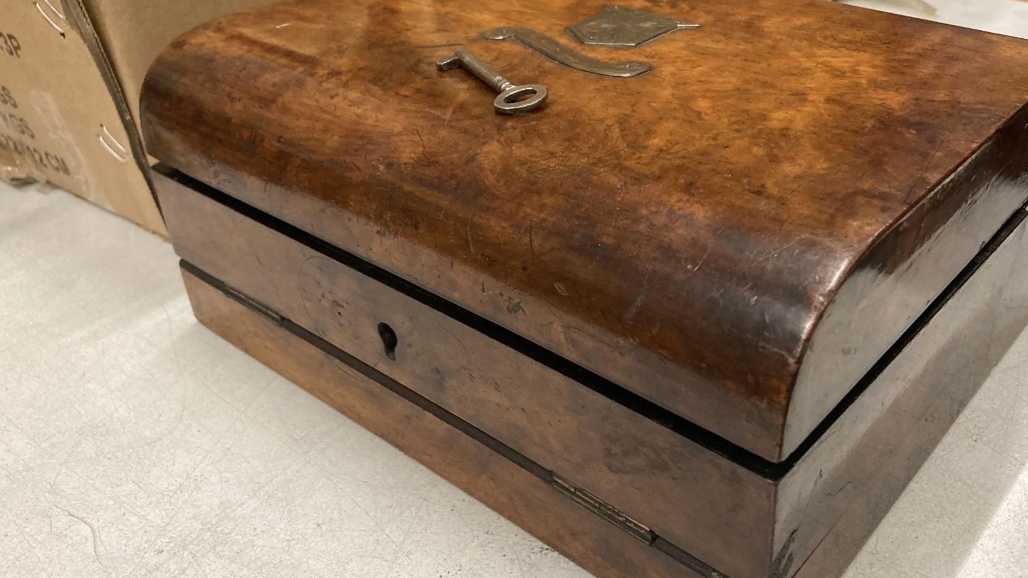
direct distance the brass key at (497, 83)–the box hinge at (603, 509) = 15.4 cm
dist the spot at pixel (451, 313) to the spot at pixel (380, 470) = 9.6 cm
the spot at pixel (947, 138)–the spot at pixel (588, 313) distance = 13.0 cm
